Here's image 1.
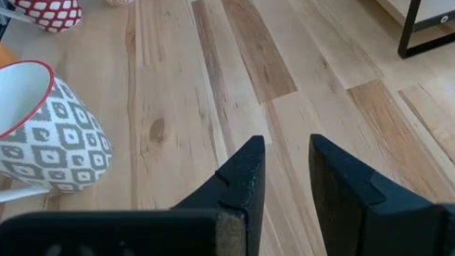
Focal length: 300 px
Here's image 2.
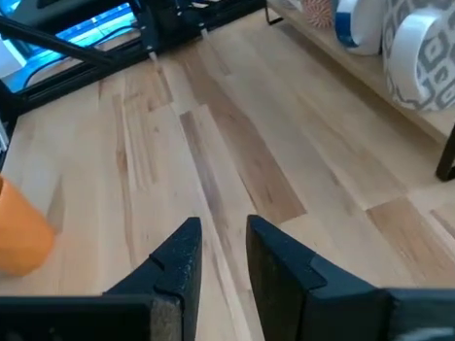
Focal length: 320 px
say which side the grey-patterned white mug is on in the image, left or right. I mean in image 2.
right
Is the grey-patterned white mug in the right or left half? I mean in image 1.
left
